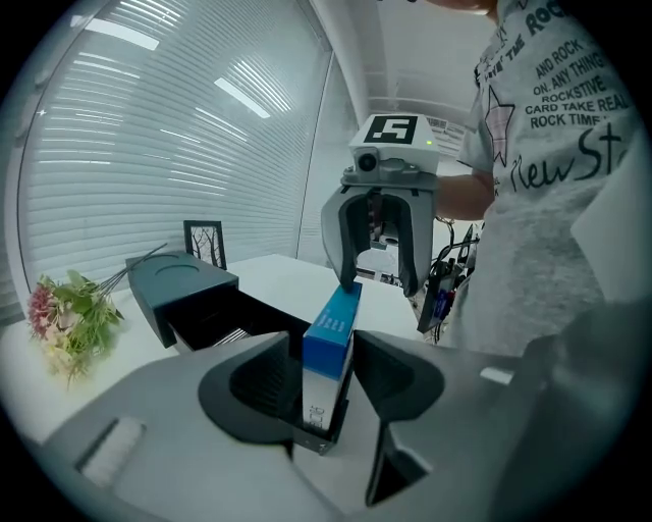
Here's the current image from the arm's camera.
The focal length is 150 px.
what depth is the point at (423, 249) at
9.9 cm
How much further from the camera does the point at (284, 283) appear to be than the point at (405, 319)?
8.9 cm
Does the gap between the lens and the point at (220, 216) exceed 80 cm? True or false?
false
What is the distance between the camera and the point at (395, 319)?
36.1 cm
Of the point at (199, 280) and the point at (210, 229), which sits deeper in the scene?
the point at (210, 229)
